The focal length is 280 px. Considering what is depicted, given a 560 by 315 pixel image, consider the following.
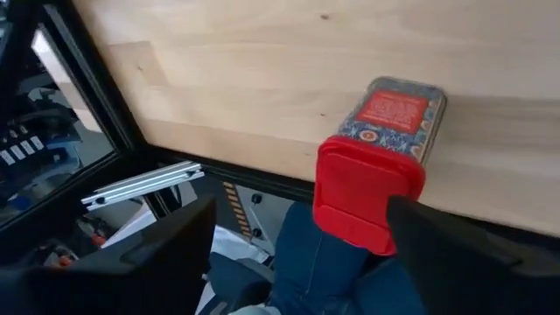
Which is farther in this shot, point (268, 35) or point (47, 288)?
point (268, 35)

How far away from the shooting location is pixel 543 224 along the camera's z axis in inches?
7.04

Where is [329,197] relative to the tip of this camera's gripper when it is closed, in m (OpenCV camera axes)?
(0.014, 0.001, 0.031)

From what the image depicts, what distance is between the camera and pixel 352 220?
140 millimetres

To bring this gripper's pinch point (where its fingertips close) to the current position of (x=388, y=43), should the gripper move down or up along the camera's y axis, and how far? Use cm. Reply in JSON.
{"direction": "up", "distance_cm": 8.6}

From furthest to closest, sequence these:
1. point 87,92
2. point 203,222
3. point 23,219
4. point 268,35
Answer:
1. point 87,92
2. point 23,219
3. point 268,35
4. point 203,222

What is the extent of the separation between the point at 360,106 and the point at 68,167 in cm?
189.2

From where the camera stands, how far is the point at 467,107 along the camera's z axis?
16.4 centimetres

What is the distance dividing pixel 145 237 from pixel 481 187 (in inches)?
8.07

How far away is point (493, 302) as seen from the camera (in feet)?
0.20

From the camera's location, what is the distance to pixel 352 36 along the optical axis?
17.6 centimetres

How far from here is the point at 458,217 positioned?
0.21 meters

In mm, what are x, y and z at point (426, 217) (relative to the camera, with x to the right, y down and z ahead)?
(43, 18, 83)

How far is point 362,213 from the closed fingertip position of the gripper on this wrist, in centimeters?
3.8

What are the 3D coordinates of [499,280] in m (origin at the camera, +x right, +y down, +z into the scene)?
(0.047, 0.026, 0.060)

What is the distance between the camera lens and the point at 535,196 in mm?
172

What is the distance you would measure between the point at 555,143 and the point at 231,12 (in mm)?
220

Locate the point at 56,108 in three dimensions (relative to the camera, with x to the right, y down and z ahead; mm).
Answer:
(-1217, -262, 1523)

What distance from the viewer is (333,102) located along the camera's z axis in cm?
21.1

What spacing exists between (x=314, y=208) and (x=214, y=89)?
17.3 cm

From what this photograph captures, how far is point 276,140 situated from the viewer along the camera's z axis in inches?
10.55

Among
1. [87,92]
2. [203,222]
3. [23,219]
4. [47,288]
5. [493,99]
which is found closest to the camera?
[47,288]

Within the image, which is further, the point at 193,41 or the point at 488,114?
the point at 193,41

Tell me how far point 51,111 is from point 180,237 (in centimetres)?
189.2

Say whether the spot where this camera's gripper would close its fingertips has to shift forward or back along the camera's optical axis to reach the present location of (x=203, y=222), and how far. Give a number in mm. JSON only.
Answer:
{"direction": "back", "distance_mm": 20}

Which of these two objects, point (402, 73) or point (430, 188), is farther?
point (430, 188)

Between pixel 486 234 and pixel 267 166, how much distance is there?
0.776ft
